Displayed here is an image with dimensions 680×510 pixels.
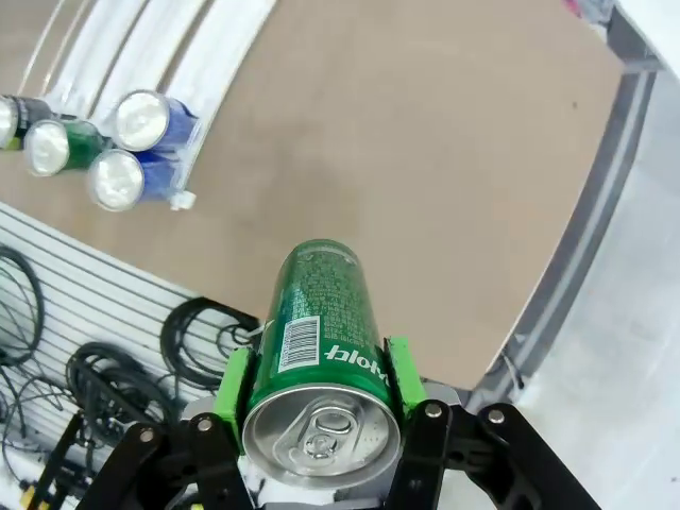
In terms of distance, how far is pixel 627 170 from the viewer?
146.5 centimetres

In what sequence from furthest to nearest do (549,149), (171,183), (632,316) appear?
(632,316) > (549,149) > (171,183)

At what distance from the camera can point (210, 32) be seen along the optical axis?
364 millimetres

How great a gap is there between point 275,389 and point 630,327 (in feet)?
5.101

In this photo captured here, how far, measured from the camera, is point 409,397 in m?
0.110

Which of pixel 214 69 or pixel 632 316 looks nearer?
pixel 214 69

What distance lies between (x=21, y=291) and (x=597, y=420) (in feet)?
5.538

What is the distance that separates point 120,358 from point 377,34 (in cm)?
64.7

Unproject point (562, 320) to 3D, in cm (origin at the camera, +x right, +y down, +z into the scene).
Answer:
(102.0, 25.4, 156.0)

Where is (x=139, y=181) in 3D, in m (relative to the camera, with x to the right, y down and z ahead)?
(-0.162, -0.068, 0.278)

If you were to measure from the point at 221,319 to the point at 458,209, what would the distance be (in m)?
0.399

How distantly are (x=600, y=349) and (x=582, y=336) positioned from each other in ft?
0.457

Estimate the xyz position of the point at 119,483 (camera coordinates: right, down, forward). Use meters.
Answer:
(-0.053, 0.053, 0.072)

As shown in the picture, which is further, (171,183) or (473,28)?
(473,28)

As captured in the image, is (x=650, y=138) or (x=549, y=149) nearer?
(x=549, y=149)

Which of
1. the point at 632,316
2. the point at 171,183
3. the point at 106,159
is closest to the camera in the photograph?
the point at 106,159

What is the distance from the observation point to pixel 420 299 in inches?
19.60

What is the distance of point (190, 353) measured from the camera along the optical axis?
61.9cm

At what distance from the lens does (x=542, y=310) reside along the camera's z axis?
5.122ft

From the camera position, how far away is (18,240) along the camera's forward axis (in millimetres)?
519

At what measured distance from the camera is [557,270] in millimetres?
1520

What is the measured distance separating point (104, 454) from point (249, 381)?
2.555ft

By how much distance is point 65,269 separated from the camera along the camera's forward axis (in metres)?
0.551
